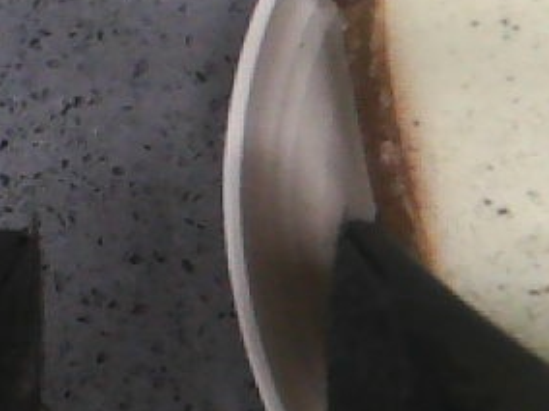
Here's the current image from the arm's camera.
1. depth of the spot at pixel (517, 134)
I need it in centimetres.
17.1 centimeters
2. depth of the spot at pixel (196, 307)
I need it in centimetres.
20.1 centimeters
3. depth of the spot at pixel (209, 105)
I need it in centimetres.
20.3 centimeters
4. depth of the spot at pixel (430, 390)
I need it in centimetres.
8.9 centimeters
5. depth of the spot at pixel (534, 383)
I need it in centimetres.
8.5 centimeters
